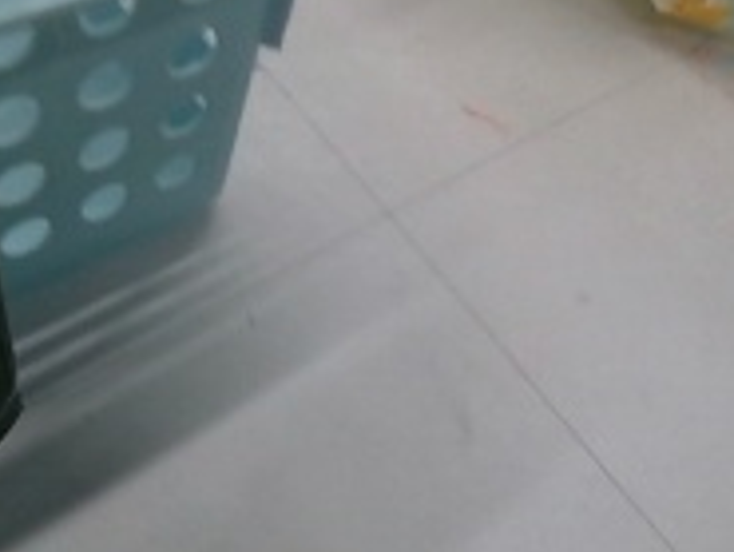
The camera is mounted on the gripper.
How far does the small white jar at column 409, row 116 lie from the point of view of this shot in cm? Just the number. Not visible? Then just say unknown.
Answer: unknown
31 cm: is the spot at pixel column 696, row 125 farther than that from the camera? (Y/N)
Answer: N
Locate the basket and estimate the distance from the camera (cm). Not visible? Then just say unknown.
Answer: column 93, row 81, 12.4 cm
